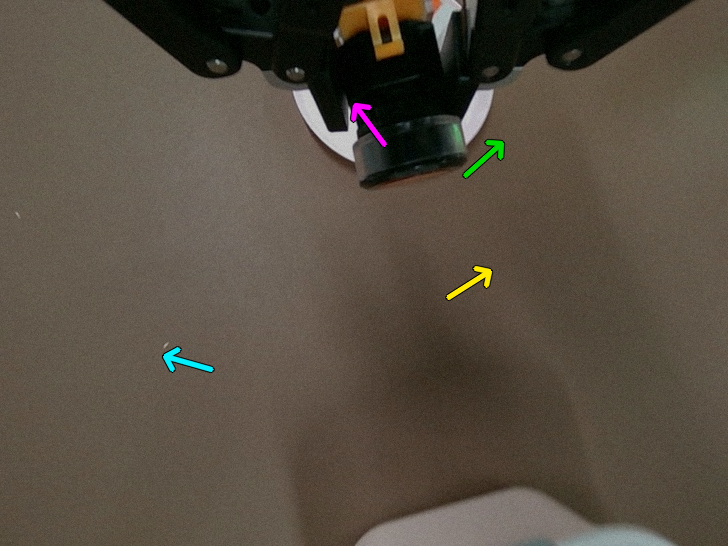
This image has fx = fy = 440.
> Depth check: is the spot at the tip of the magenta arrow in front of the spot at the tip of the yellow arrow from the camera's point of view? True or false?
True
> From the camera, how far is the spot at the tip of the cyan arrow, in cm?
Seen from the camera, the spot at the tip of the cyan arrow lies at a depth of 37.1 cm.
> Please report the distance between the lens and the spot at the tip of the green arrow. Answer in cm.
Seen from the camera, the spot at the tip of the green arrow lies at a depth of 41.2 cm.
